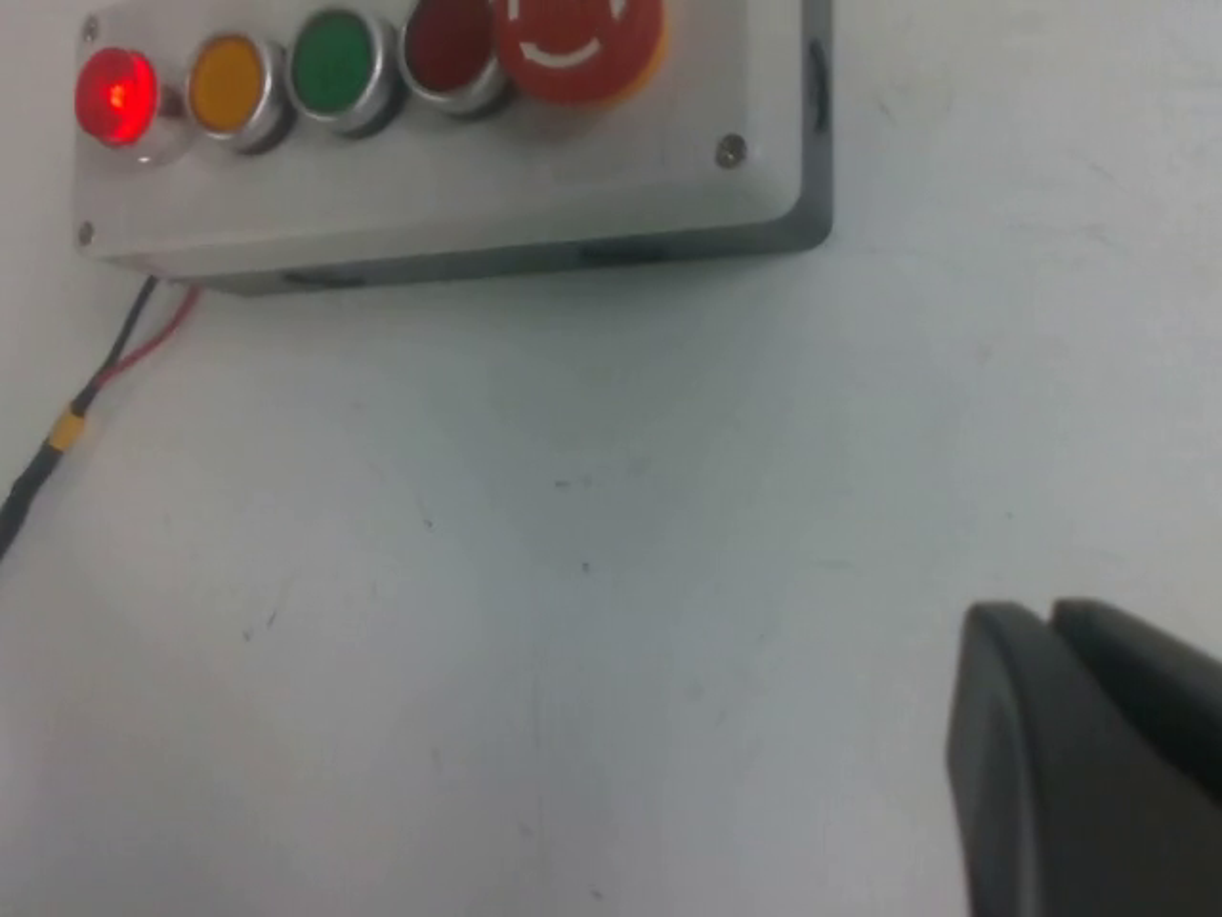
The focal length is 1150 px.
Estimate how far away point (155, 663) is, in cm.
39.9
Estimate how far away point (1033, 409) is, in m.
0.28
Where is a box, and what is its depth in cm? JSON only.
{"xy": [480, 182], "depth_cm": 27.3}
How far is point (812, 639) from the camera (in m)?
0.30
